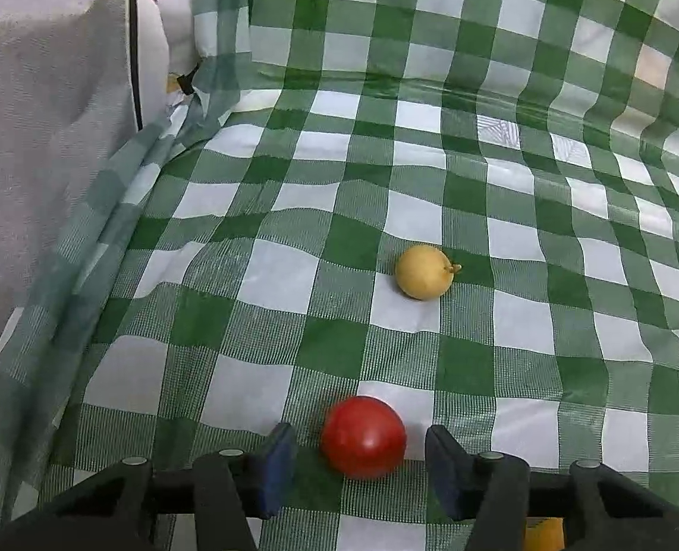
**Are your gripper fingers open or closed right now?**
My gripper fingers are open, with a gap between them.

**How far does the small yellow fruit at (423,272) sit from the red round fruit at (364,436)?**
about 8.6 centimetres

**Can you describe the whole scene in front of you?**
I'm looking down at a green and white checked cloth with a shiny red round object near my gripper fingers and a yellowish-tan round fruit with a short stem beyond it. Part of an orange-yellow object shows at the bottom edge, partly hidden by my right finger. A greyish fabric surface is at the left.

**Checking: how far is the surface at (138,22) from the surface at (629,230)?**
about 32.5 centimetres

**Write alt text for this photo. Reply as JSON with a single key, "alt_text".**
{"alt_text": "A robot gripper's two dark fingers near a shiny red round object on a green and white checked cloth, with a small yellowish round fruit farther back."}

